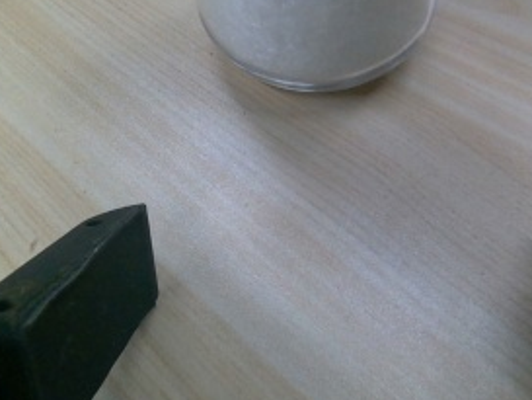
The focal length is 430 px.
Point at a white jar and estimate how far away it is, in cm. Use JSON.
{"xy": [318, 18], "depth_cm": 12.6}
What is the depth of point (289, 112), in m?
0.16
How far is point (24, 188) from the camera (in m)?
0.14
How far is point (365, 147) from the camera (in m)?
0.15
